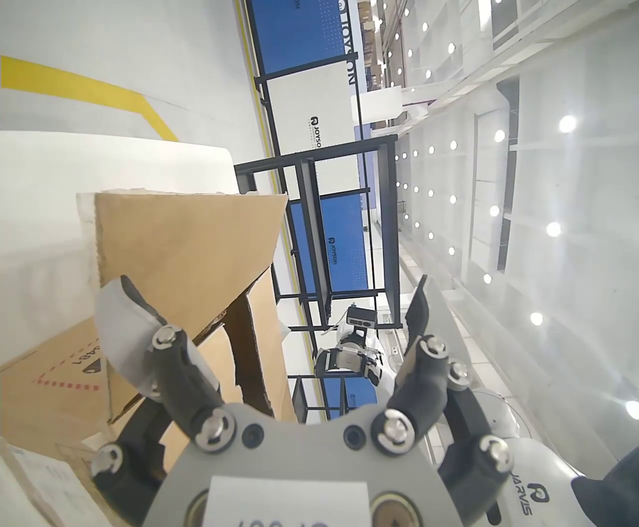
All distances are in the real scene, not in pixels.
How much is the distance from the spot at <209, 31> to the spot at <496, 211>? Taking depth into account, the spot at <209, 31> and the spot at <496, 211> are 645.5 cm apart.
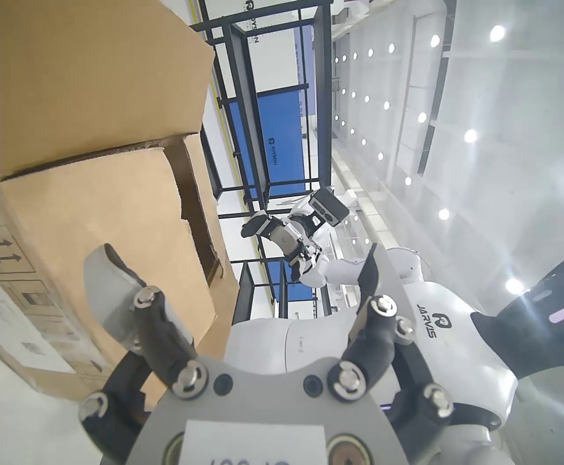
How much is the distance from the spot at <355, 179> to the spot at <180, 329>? Taking depth into account, the spot at <355, 179> and the spot at <180, 329> are 810.2 cm apart.
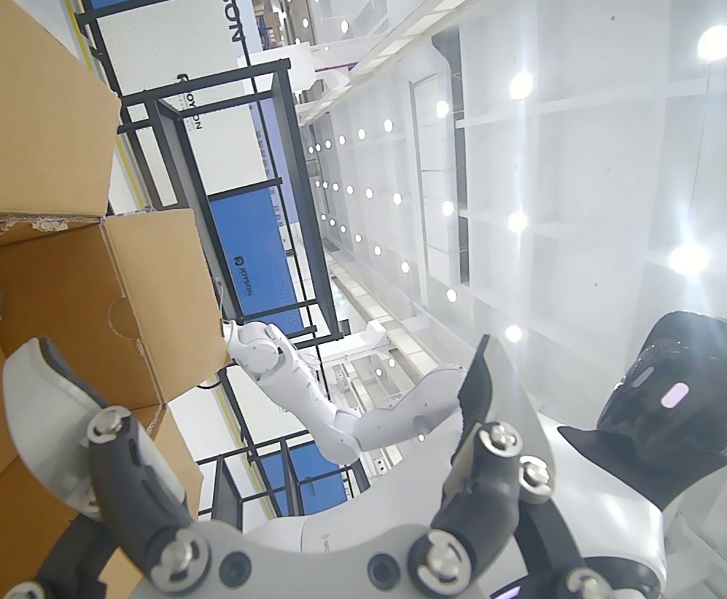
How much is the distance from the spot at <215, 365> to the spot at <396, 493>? Taking depth into account, the spot at <215, 365> and the spot at <396, 493> are 32.9 cm apart.
